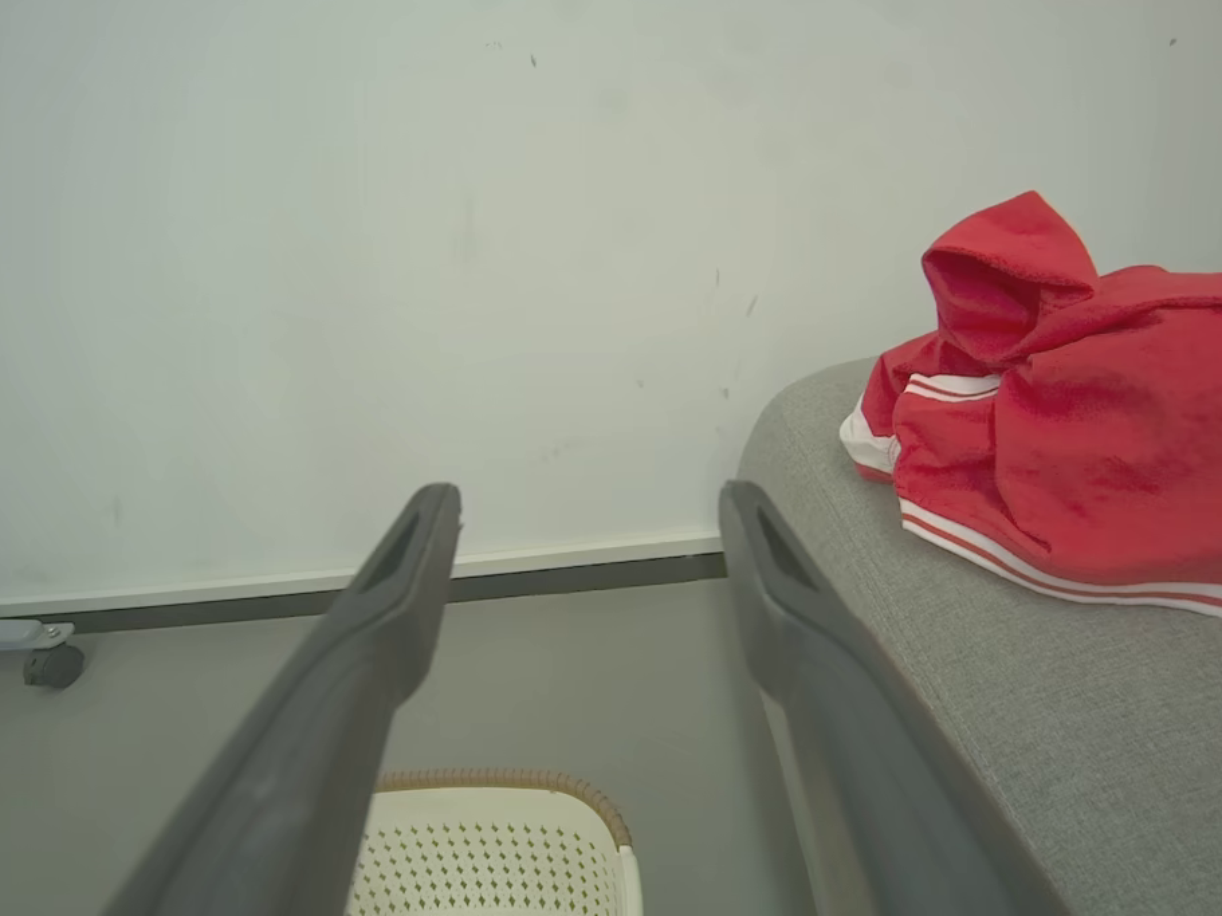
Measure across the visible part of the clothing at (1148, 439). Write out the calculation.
Actual size ≈ 13.8 cm
Edges: (1102, 603), (1196, 275)
Size in pixels = sqrt((1196 - 1102)^2 + (603 - 275)^2) = 341 px
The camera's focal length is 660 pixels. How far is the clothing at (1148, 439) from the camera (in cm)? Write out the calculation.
Distance from the camera = focal length * actual size / size in pixels = 660 * 13.8 / 341 = 26.7 cm
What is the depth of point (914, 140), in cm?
59.1
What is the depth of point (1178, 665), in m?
0.24
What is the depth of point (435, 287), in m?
0.67
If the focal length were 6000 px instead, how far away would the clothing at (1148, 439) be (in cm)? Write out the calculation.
Distance from the camera = focal length * actual size / size in pixels = 6000 * 13.8 / 341 = 242.8 cm
